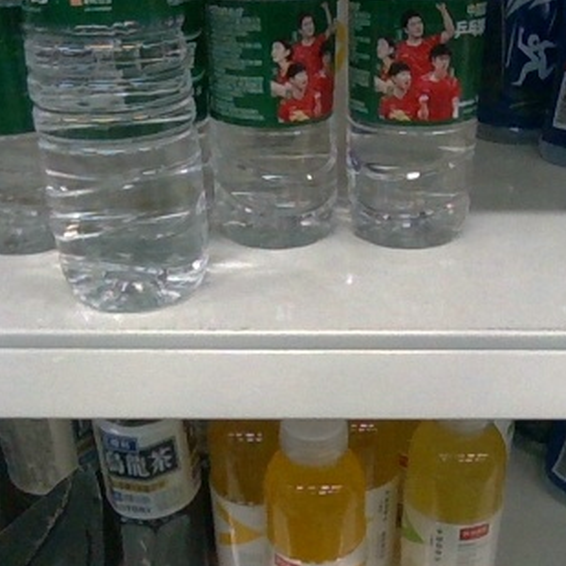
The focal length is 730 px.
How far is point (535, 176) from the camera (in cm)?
46.9
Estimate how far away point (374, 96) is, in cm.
33.2
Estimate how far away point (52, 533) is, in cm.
8.4
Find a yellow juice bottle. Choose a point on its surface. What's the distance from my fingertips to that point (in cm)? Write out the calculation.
Where the fingertips would meet: pixel (398, 489), depth ~ 10.1 cm
Yellow juice bottle: pixel (315, 524), depth ~ 43.3 cm
Forward = object depth - fingertip depth = 43.3 - 10.1 = 33.2 cm
Right of the fingertips ~ -1.9 cm
Down from the fingertips ~ 9.6 cm
Straight-line distance = sqrt(forward**2 + right**2 + down**2) = sqrt(33.2**2 + (-1.9)**2 + 9.6**2) = 34.6 cm
